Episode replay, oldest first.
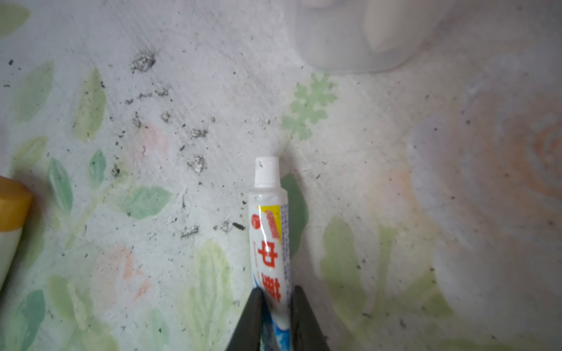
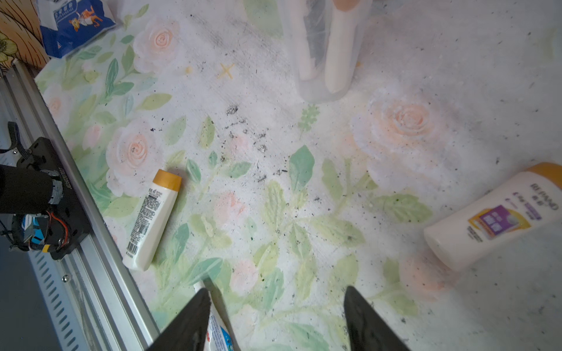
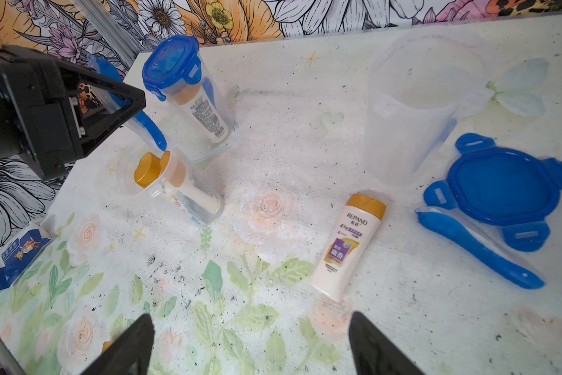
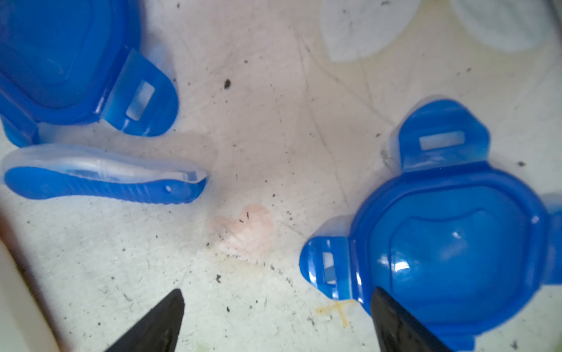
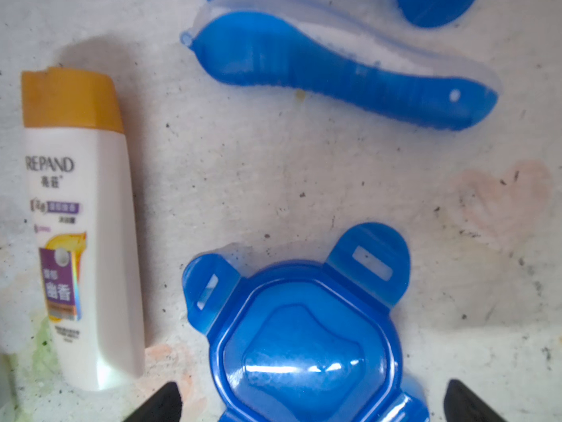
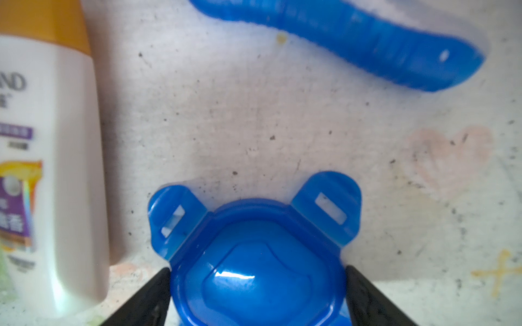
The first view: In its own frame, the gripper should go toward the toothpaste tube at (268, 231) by 0 cm to the left and 3 cm up.
